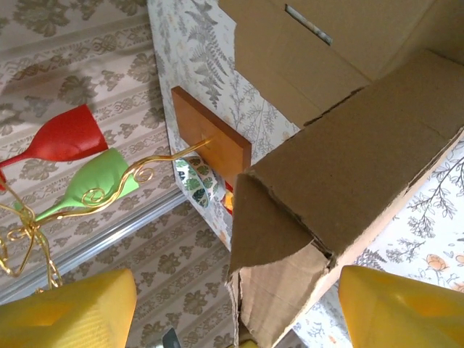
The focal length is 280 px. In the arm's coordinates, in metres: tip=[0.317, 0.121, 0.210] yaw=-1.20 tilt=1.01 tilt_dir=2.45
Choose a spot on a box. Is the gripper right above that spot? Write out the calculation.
Box: pixel (315, 202)
Where the gripper would land: (310, 226)
Gap right in the picture ≈ -0.006 m
Gap up in the picture ≈ 0.000 m
Picture right, in the arm's axes = (cos(yaw), sin(yaw)) = (cos(-1.20), sin(-1.20)) = (0.362, -0.932)
Picture up, in the arm's axes = (-sin(yaw), cos(yaw)) = (0.932, 0.362)
Move = gap right × picture right + gap up × picture up = -0.006 × (0.362, -0.932) + 0.000 × (0.932, 0.362) = (-0.002, 0.006) m
New position = tip + move = (0.317, 0.121) + (-0.002, 0.006) = (0.315, 0.127) m
Length of the move = √((-0.002)² + 0.006²) = 0.006 m
Lined up (within 0.02 m)? 0.006 < 0.02, so yes
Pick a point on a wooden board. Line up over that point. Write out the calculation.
Wooden board: pixel (228, 154)
Where the gripper would land: (310, 226)
Gap right in the picture ≈ -0.248 m
Gap up in the picture ≈ -0.245 m (as if seen from straight overhead; perspective puts the point's pixel above the landing spot)
Picture right, in the arm's axes = (cos(yaw), sin(yaw)) = (cos(-1.20), sin(-1.20)) = (0.362, -0.932)
Picture up, in the arm's axes = (-sin(yaw), cos(yaw)) = (0.932, 0.362)
Move = gap right × picture right + gap up × picture up = -0.248 × (0.362, -0.932) + (-0.245) × (0.932, 0.362) = (-0.318, 0.142) m
New position = tip + move = (0.317, 0.121) + (-0.318, 0.142) = (-0.001, 0.263) m
Length of the move = √((-0.318)² + 0.142²) = 0.348 m
Already lined up (within 0.02 m)? 0.348 ≥ 0.02, so no
